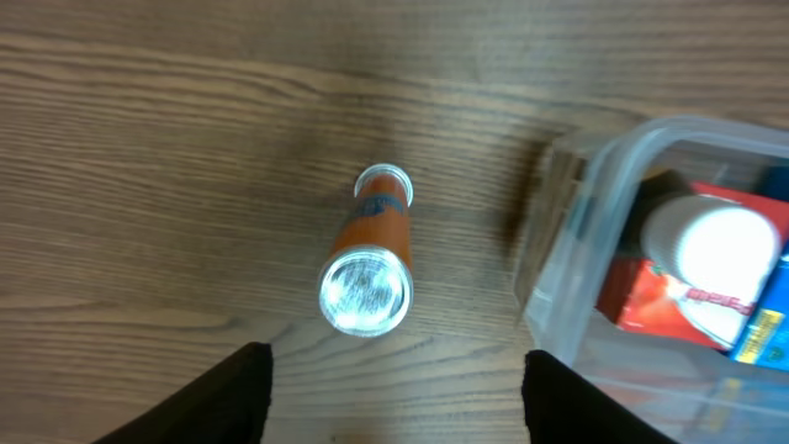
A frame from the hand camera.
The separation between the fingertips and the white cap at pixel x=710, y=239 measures 11.0 centimeters.
